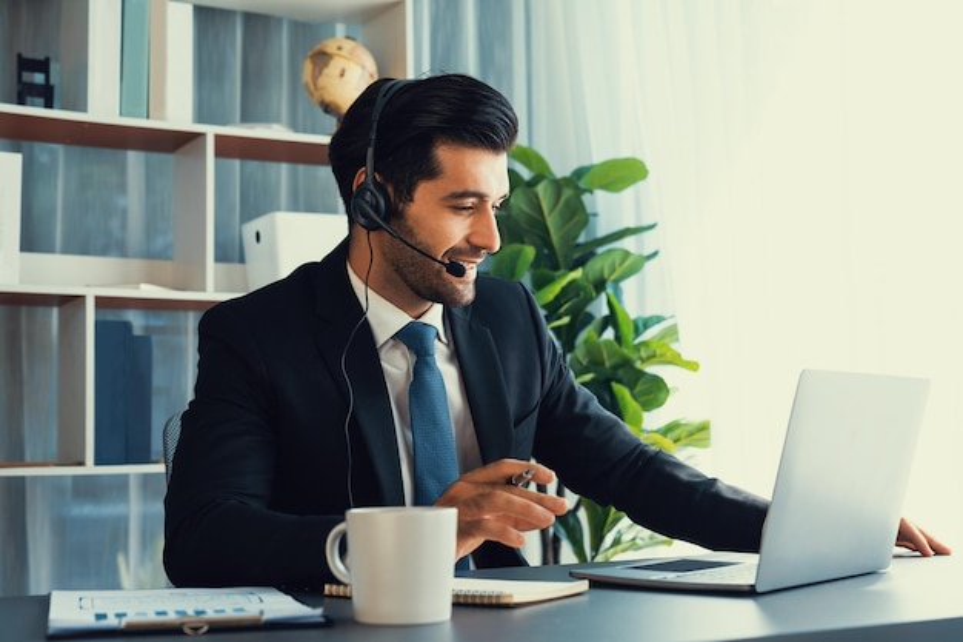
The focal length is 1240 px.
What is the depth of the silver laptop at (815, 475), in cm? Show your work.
Edge pixels: (573, 574), (927, 381)
Real span: about 37.8 cm
Span in pixels = sqrt((927 - 573)^2 + (574 - 381)^2) = 403 px
Distance = focal length * real span / span in pixels = 1240 * 37.8 / 403 = 116.3 cm
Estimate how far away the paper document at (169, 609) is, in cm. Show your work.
Edge pixels: (47, 613), (322, 609)
Real span: about 20.9 cm
Span in pixels = sqrt((322 - 47)^2 + (613 - 609)^2) = 275 px
Distance = focal length * real span / span in pixels = 1240 * 20.9 / 275 = 94.2 cm
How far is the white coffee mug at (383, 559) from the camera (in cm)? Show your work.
Edge pixels: (326, 560), (456, 560)
Real span: about 9.8 cm
Span in pixels = 456 - 326 = 130 px
Distance = focal length * real span / span in pixels = 1240 * 9.8 / 130 = 93.5 cm
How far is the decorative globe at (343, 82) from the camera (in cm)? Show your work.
Edge pixels: (363, 45), (312, 101)
Real span: about 17.6 cm
Span in pixels = sqrt((363 - 312)^2 + (101 - 45)^2) = 76 px
Distance = focal length * real span / span in pixels = 1240 * 17.6 / 76 = 287.2 cm
